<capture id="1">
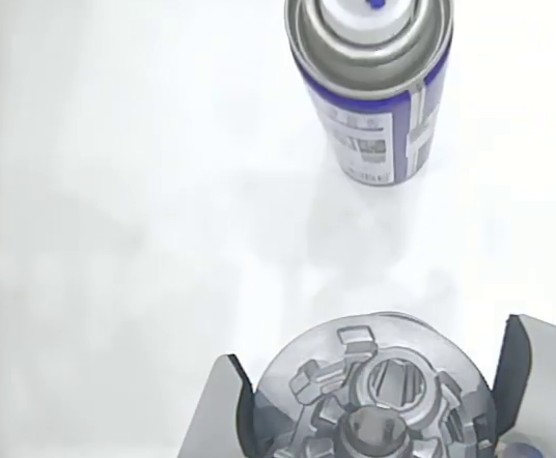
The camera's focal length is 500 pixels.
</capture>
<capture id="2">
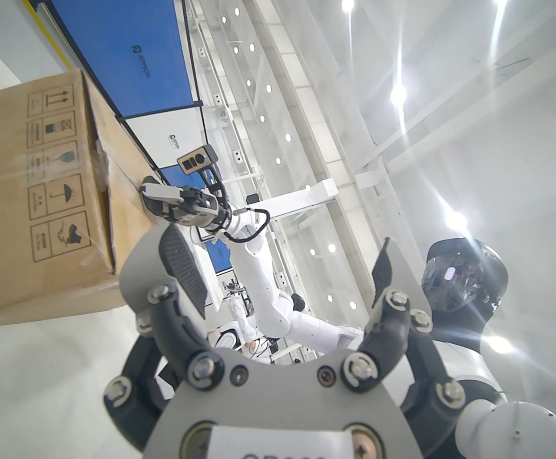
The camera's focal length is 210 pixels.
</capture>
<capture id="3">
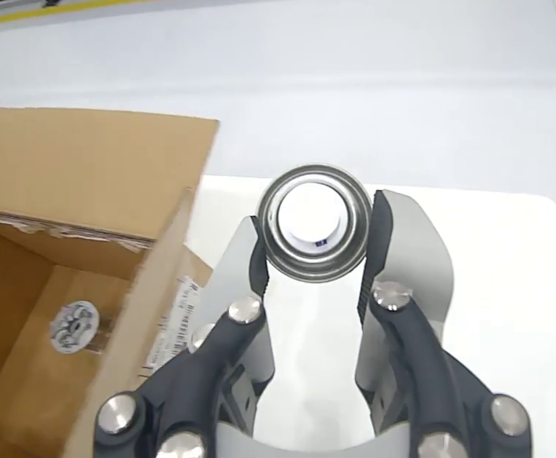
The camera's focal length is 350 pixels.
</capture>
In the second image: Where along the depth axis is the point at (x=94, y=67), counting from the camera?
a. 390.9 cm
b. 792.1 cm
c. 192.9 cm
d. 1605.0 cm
c
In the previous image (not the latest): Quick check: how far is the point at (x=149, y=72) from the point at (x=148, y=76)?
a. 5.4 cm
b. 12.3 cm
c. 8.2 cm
a
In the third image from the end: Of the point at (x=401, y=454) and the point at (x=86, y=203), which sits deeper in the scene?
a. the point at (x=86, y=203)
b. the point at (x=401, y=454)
a
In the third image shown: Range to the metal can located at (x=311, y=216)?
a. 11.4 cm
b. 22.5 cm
a
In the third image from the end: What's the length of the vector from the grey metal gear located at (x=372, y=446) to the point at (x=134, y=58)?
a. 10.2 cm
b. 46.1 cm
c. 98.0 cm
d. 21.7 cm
d
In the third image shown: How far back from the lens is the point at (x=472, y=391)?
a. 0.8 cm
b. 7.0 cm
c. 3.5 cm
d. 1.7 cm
b
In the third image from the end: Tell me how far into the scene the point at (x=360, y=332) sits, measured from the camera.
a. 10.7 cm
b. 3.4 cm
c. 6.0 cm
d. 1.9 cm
a
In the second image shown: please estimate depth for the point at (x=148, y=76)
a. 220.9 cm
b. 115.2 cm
a
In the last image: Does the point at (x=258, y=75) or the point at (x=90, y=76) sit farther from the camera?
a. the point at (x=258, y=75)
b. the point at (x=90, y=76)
b
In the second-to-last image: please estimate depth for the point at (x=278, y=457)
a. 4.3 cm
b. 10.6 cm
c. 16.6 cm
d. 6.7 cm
a
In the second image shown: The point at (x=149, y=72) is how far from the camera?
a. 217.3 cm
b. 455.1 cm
a
